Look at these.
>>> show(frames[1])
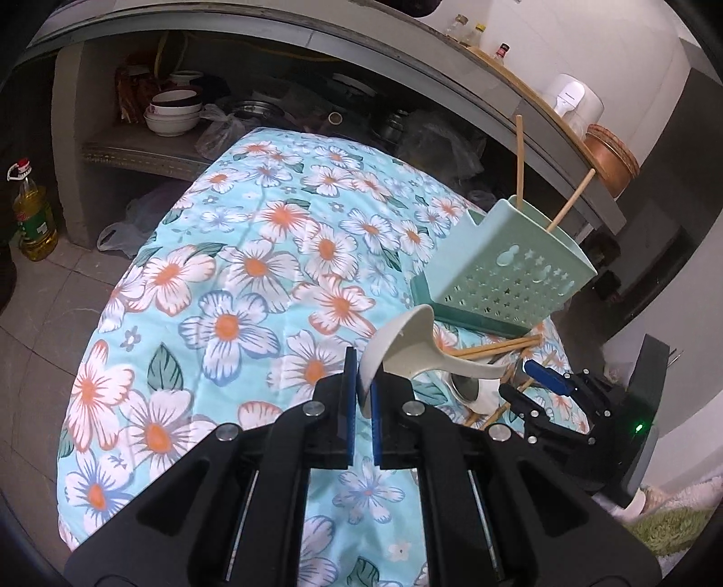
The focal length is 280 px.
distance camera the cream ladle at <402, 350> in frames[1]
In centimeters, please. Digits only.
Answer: 14.4
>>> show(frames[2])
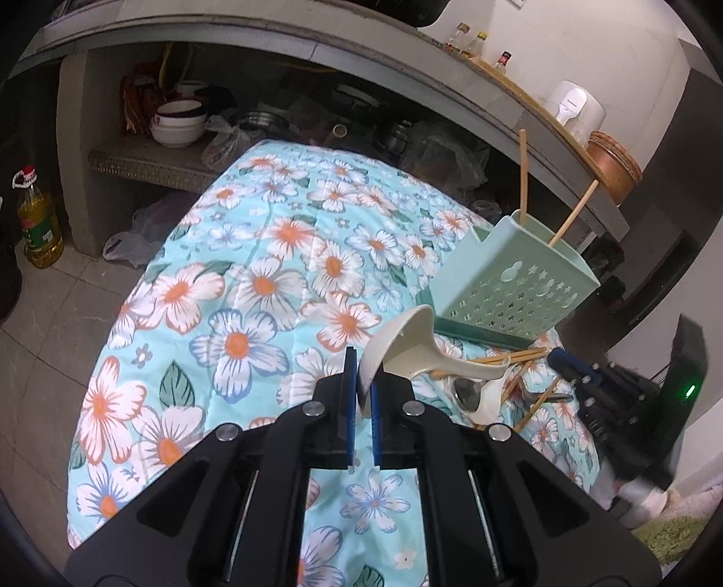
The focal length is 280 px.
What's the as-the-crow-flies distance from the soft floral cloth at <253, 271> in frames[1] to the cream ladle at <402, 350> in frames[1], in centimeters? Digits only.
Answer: 12.4
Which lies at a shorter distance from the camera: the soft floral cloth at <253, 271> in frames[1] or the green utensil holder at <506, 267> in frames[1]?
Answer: soft floral cloth
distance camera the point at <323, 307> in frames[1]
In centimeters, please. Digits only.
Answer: 21.4
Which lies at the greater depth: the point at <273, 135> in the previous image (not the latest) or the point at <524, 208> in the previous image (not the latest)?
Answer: point at <273, 135> in the previous image (not the latest)
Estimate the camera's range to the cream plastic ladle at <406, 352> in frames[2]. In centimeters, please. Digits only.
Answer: 14.7
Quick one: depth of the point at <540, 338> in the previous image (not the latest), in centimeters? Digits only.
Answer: 33.1
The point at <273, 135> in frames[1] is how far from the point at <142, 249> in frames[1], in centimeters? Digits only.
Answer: 31.1
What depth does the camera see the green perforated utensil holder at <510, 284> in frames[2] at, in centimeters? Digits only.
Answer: 23.6
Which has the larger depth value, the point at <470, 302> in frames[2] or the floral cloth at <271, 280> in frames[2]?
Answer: point at <470, 302> in frames[2]
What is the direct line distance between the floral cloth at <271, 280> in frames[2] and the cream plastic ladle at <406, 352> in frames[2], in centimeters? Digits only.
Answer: 12.3
